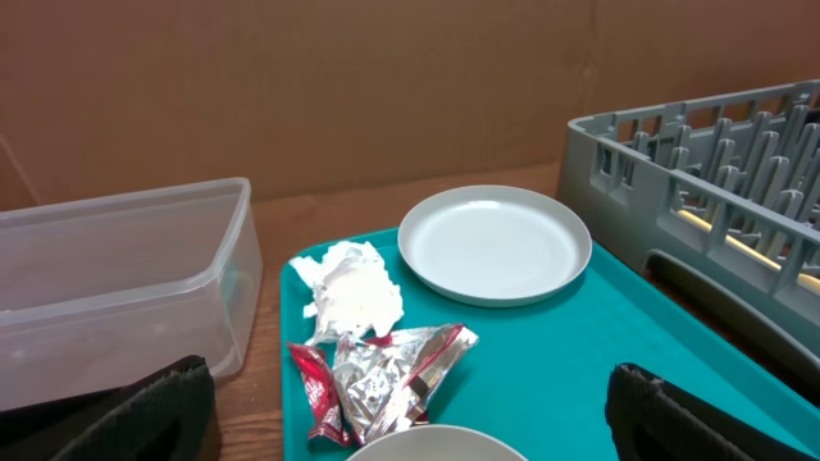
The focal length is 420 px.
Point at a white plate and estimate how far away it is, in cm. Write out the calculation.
Position in the image: (493, 242)
Opposite edges: (400, 246), (591, 246)
Span in pixels = 591 - 400 = 191 px
Physical span: about 18.7 cm
Distance from the camera = focal length * physical span / span in pixels = 420 * 18.7 / 191 = 41.1 cm
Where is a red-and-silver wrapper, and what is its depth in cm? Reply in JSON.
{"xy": [391, 370], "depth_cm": 27.4}
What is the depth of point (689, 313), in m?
0.34
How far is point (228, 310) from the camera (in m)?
0.30
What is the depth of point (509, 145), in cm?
62.3
